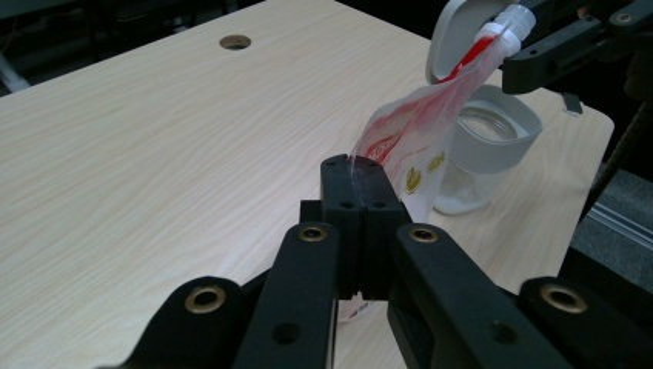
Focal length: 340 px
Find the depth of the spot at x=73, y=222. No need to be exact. 30 centimetres, roughly.
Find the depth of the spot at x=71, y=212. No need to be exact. 31 centimetres, roughly.
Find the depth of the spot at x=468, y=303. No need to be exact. 5 centimetres, roughly.
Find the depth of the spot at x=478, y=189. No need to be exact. 31 centimetres, roughly.
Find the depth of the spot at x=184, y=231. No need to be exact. 30 centimetres, roughly.
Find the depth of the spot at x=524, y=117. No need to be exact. 29 centimetres, roughly.
